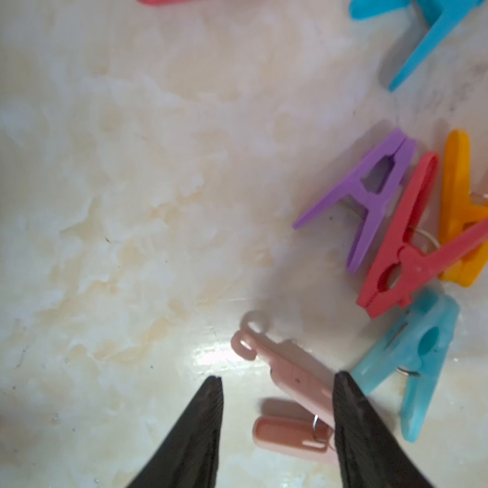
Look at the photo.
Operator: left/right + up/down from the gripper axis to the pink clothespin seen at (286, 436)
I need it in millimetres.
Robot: 2 mm right; 39 mm down.
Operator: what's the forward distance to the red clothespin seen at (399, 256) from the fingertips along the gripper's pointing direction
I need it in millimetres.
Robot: 22 mm.
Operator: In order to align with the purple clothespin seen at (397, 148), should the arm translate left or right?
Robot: Right.
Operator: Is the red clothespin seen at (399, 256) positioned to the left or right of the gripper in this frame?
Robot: Right.
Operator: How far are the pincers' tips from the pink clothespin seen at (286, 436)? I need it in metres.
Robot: 0.040 m.
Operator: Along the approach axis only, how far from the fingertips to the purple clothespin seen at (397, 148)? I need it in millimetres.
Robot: 37 mm.
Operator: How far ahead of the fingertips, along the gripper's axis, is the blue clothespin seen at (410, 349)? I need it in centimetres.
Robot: 1.2 cm.
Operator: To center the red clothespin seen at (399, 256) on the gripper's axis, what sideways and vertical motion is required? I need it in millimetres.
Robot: 42 mm right; 39 mm up.
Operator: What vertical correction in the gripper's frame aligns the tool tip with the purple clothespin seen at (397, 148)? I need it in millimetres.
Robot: 71 mm up.
